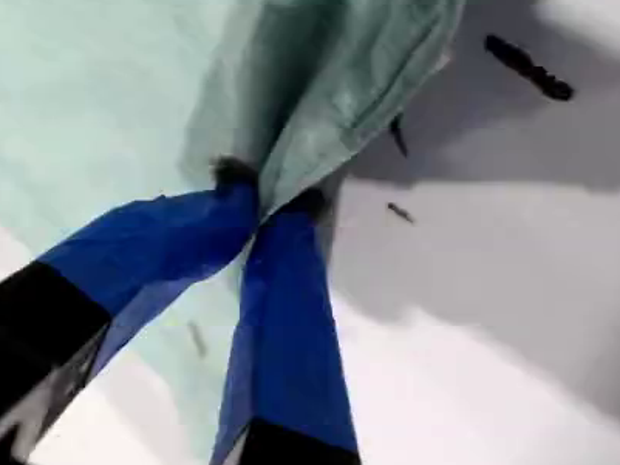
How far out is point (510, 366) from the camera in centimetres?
18.4

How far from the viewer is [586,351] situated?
0.169 meters

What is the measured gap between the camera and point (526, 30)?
0.149 m

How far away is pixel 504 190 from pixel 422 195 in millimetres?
20

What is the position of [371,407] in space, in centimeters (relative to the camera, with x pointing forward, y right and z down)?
(22.0, 1.8, 5.1)

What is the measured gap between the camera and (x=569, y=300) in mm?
167

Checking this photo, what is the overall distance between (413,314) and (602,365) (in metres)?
0.047

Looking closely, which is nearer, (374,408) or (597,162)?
(597,162)

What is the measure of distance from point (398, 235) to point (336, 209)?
0.019 meters

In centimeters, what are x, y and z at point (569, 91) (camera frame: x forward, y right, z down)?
(15.0, 4.9, -2.6)

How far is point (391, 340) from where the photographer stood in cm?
20.5

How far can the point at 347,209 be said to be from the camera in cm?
19.4

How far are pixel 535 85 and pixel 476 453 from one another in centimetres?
9.9

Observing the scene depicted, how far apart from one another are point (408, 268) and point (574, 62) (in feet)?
0.210

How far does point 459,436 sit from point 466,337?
32 millimetres

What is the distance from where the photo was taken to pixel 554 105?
0.152 m

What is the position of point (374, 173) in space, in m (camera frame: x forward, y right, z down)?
(0.185, 0.015, -0.014)

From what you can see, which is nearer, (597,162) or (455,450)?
(597,162)

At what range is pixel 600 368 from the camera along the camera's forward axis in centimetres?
16.8

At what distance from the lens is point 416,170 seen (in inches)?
6.98
